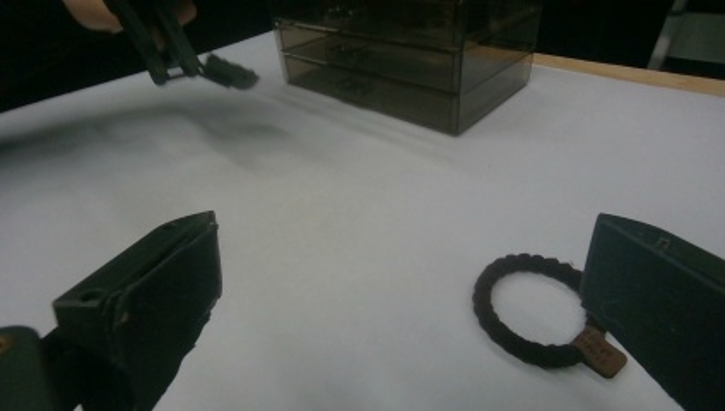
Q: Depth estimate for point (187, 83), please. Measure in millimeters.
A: I'd say 474 millimeters.
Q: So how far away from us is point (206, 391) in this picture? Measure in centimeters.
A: The camera is 15.9 centimeters from point (206, 391).
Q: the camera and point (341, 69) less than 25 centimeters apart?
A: Nope.
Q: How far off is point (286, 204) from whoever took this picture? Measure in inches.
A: Roughly 10.1 inches from the viewpoint.
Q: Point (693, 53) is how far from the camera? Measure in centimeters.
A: Maybe 123.3 centimeters.
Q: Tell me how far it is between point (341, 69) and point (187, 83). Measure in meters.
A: roughly 0.237 meters
